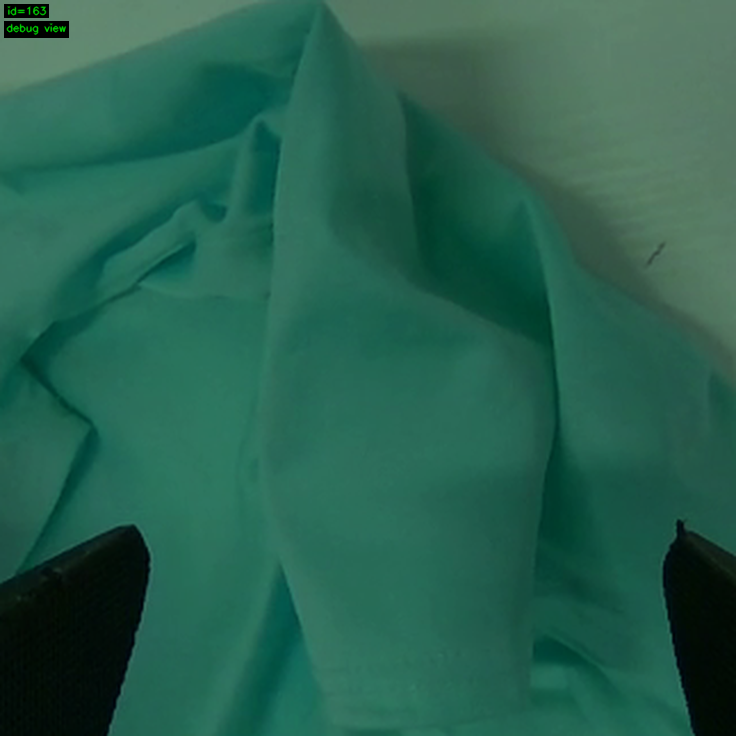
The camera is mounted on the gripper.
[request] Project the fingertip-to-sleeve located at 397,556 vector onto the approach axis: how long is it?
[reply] 29 mm forward.
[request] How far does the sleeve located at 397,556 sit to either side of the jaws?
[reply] Roughly 3 mm to the left for the sleeve located at 397,556.
